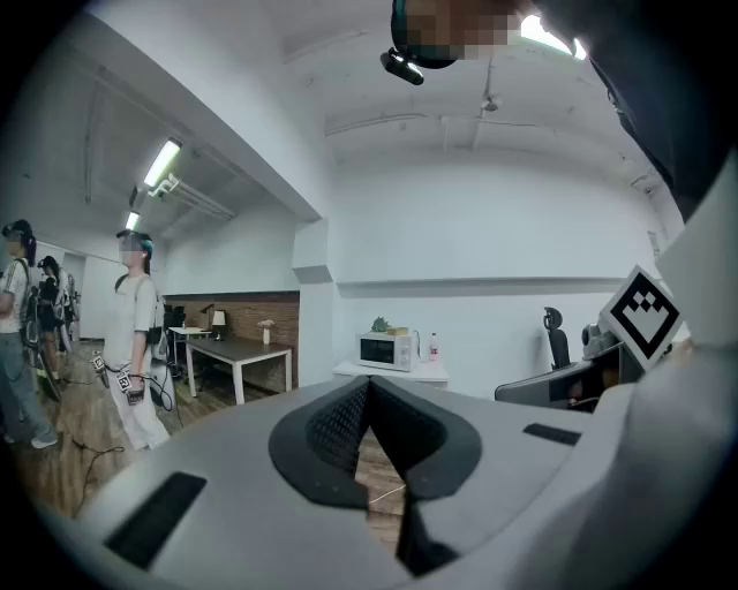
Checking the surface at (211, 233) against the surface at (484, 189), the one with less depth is the surface at (484, 189).
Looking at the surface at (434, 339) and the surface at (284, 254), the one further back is the surface at (284, 254).
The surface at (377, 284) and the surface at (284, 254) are 1.24 meters apart.
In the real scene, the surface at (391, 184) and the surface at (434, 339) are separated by 1.66 meters, point to point.
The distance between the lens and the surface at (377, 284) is 1.77 meters.
